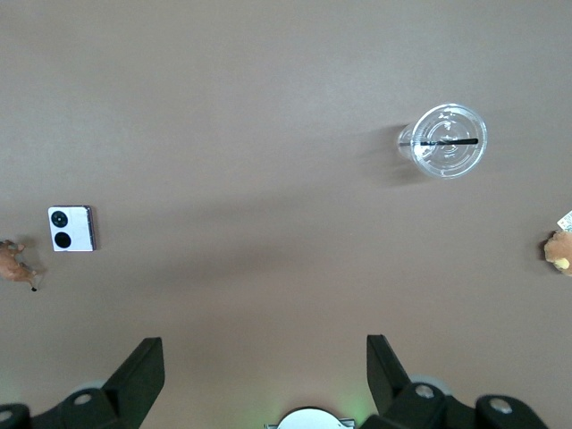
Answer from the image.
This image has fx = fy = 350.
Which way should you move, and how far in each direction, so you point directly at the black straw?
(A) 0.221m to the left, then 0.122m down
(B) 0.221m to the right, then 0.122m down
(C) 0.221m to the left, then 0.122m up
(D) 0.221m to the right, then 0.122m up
(D)

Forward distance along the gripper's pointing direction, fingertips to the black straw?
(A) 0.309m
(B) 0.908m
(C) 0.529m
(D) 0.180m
(A)

